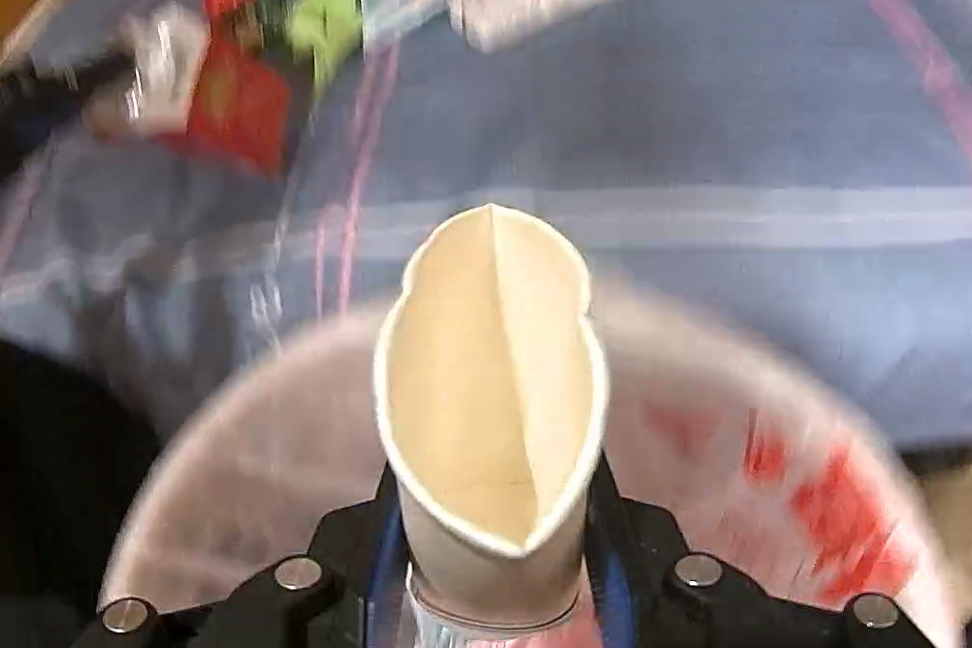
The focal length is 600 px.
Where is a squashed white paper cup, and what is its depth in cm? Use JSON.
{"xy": [492, 359], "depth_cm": 9.8}
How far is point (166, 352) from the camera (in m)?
0.27
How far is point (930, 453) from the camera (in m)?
0.25
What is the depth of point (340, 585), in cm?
7.6
